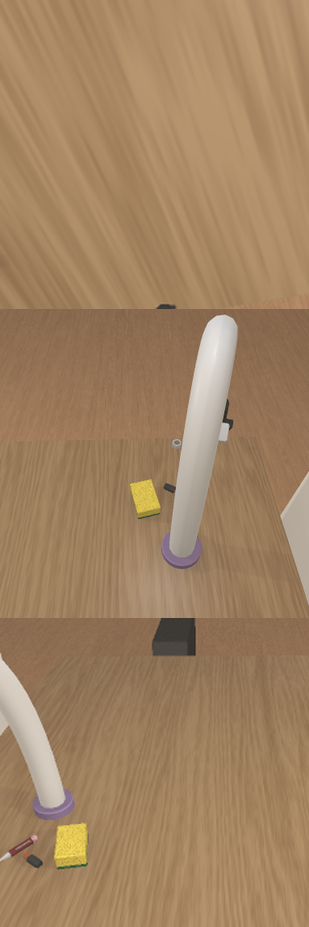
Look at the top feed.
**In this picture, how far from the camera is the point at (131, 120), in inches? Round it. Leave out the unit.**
8

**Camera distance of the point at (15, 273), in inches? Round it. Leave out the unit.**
10

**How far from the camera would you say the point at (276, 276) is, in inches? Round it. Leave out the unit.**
9

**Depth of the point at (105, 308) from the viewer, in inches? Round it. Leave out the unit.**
10

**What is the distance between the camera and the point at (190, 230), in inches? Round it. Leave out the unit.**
9

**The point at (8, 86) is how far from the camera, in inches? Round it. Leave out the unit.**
8

